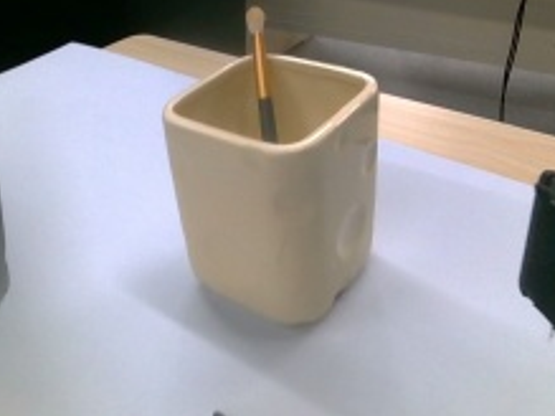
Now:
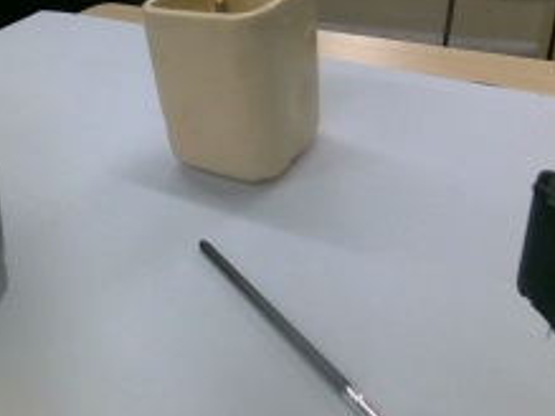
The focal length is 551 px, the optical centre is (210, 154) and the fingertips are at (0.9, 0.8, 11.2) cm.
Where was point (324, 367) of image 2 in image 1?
out of view
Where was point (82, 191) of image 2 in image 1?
[83, 307]
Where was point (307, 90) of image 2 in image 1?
[361, 219]
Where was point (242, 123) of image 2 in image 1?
[276, 265]
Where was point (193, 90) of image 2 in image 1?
[220, 217]
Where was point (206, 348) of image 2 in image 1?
out of view
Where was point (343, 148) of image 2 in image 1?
[396, 277]
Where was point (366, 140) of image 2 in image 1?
[421, 266]
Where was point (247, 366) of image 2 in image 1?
out of view
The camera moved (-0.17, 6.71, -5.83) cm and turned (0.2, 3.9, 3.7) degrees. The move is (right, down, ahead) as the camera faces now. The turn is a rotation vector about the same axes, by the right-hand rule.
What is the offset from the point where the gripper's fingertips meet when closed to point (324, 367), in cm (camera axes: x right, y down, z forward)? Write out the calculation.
In image 1: out of view, so can't triangulate
Estimated depth ≈ 22.4 cm
Right of the camera = (x - centre x) × depth / focal length = (324 - 210) × 22.4 / 551 = 4.6 cm
Down from the camera = (y - centre y) × depth / focal length = (367 - 154) × 22.4 / 551 = 8.7 cm
From the fingertips = (right, down, depth) - fingertips = (4.6, 8.7, 22.4) - (0.9, 0.8, 11.2) = (3.7, 7.9, 11.2) cm
If I closed now, would that point be between the fingertips? no
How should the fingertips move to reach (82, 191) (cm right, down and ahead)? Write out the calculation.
In image 1: (83, 307)
Lens distortion: small
With the camera's turn undone = (83, 307) rotated by (-0.2, -3.9, -3.7) degrees = (53, 321)
Shift in y = 321 - 191 = 130 px
Pixels from centre = 321 - 154 = 167 px
Depth = (focal length × move down - pixels from centre × move ahead) / shift = (551 × 6.71 - 167 × (-5.83)) / 130 = (3697.21 - (-973.61)) / 130 = 4670.82 / 130 = 35.9 cm
Right of the camera = (x - centre x) × depth / focal length = (82 - 210) × 35.9 / 551 = -8.3 cm
Down from the camera = (y - centre y) × depth / focal length = (191 - 154) × 35.9 / 551 = 2.4 cm
From the fingertips = (right, down, depth) - fingertips = (-8.3, 2.4, 35.9) - (0.9, 0.8, 11.2) = (-9.2, 1.6, 24.7) cm
If I closed now, would that point be between the fingertips? no
